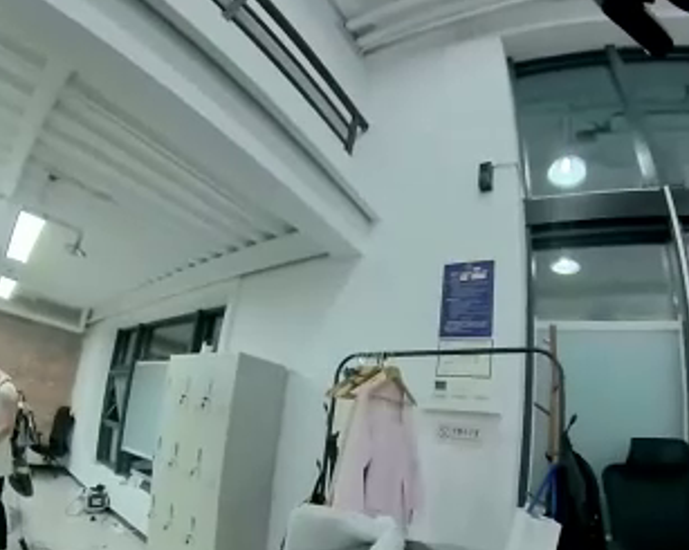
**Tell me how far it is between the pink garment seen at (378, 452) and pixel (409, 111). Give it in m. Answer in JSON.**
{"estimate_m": 2.72}

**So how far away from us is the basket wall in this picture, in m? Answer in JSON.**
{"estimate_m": null}

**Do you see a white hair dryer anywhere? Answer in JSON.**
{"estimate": false}

